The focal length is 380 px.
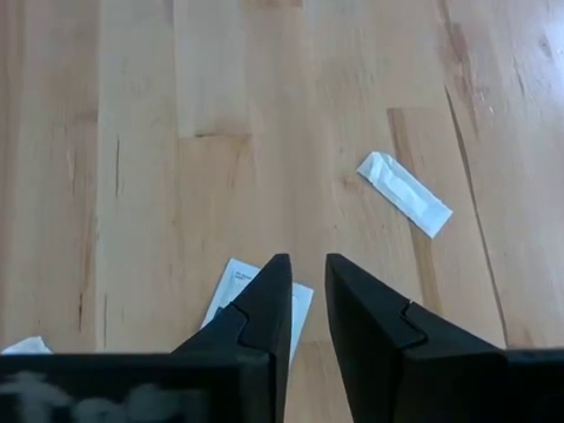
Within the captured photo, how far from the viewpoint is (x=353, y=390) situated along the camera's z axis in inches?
3.21

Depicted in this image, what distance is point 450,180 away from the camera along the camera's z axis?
236 millimetres

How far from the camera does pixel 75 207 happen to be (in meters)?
0.21

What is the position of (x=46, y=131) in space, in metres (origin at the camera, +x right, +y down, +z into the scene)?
(-0.135, -0.046, 0.218)

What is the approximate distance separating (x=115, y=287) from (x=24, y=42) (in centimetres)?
16.2

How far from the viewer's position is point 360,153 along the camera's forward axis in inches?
9.25

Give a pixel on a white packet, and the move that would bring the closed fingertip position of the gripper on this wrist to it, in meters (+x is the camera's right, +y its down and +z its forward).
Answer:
(234,282), offset (-0.036, 0.020, 0.098)

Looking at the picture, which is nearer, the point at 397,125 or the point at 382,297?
the point at 382,297

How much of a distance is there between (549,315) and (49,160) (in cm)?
30.0

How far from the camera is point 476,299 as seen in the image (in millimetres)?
219

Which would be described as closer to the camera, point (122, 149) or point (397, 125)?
point (122, 149)

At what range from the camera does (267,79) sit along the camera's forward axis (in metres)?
0.24

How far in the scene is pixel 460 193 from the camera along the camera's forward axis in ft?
0.77

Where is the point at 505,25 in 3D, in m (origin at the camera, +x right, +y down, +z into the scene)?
(0.161, -0.134, 0.272)

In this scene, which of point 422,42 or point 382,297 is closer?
point 382,297

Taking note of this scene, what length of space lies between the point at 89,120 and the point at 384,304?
0.21 m

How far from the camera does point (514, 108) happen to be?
0.25 metres

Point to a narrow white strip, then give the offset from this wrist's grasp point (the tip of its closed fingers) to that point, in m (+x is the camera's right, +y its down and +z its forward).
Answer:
[405, 192], offset (0.064, -0.030, 0.122)

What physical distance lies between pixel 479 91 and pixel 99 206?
250 mm
